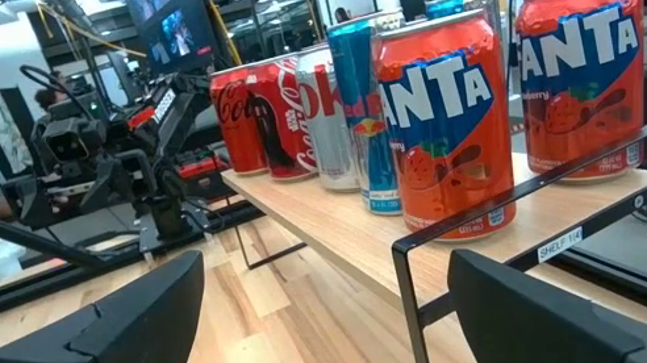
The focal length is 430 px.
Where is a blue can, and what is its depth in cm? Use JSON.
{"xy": [351, 33], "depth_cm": 27.3}
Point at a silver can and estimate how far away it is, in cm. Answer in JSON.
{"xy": [316, 75], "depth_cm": 33.6}
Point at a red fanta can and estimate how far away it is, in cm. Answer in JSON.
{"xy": [581, 17], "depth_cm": 23.8}
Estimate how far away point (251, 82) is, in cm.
41.6
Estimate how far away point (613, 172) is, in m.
0.26
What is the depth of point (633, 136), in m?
0.26
